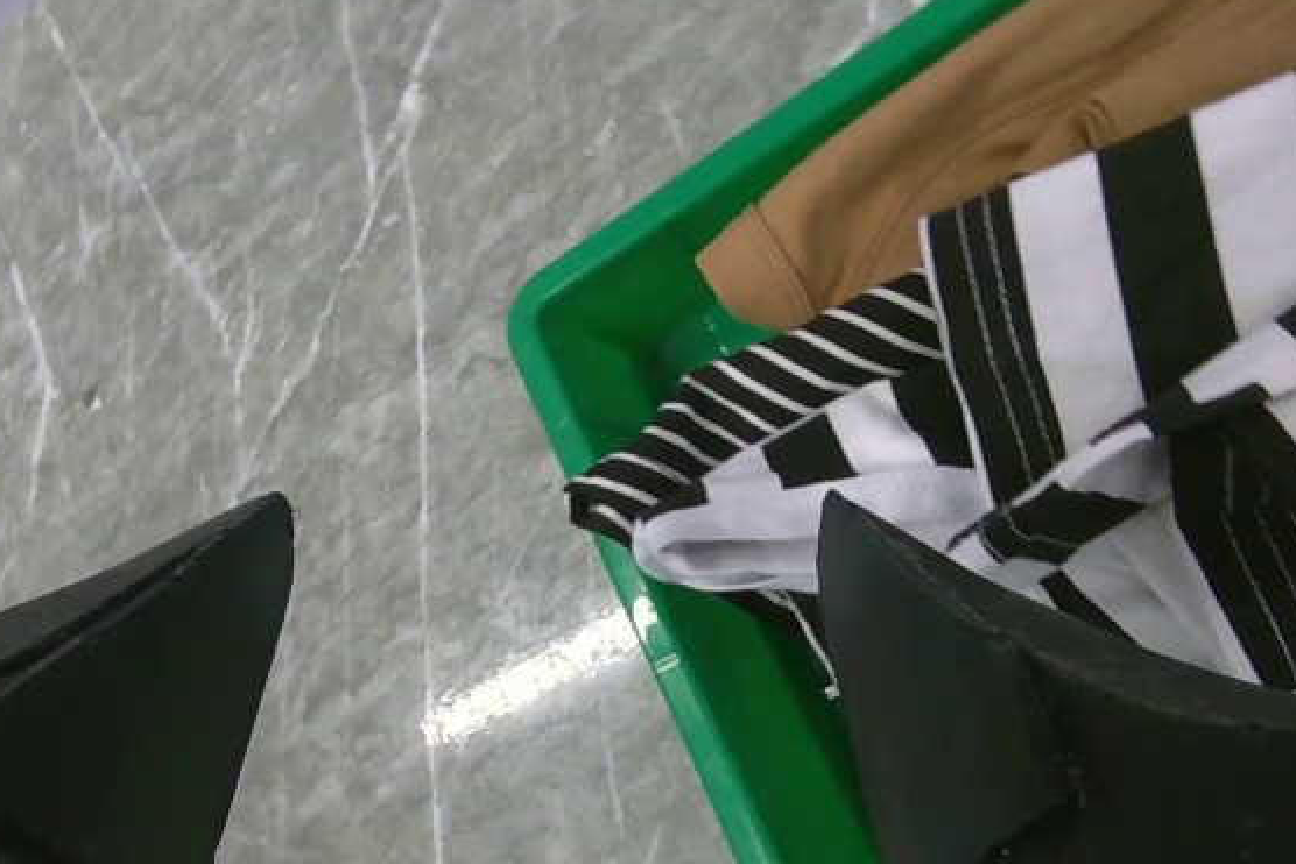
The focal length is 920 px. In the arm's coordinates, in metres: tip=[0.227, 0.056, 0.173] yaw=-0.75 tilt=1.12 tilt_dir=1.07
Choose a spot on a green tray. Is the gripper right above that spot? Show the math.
Green tray: pixel (618, 317)
Spot straight below the gripper: (719, 544)
Gap right in the image ≈ -0.052 m
Gap up in the image ≈ 0.077 m
Image right, in the arm's axes = (cos(yaw), sin(yaw)) = (cos(-0.75), sin(-0.75)) = (0.732, -0.682)
Image up, in the arm's axes = (-sin(yaw), cos(yaw)) = (0.682, 0.732)
Move = gap right × image right + gap up × image up = -0.052 × (0.732, -0.682) + 0.077 × (0.682, 0.732) = (0.014, 0.092) m
Goal = tip + move = (0.227, 0.056) + (0.014, 0.092) = (0.241, 0.148) m
Distance to move = √(0.014² + 0.092²) = 0.093 m
Lined up (within 0.02 m)? 0.093 ≥ 0.02, so no
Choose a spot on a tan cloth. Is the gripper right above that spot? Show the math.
Tan cloth: pixel (1194, 10)
Spot straight below the gripper: (719, 544)
Gap right in the image ≈ 0.115 m
Gap up in the image ≈ 0.137 m
Image right, in the arm's axes = (cos(yaw), sin(yaw)) = (cos(-0.75), sin(-0.75)) = (0.732, -0.682)
Image up, in the arm's axes = (-sin(yaw), cos(yaw)) = (0.682, 0.732)
Move = gap right × image right + gap up × image up = 0.115 × (0.732, -0.682) + 0.137 × (0.682, 0.732) = (0.178, 0.022) m
Goal = tip + move = (0.227, 0.056) + (0.178, 0.022) = (0.405, 0.078) m
Distance to move = √(0.178² + 0.022²) = 0.179 m
Lined up (within 0.02 m)? 0.179 ≥ 0.02, so no
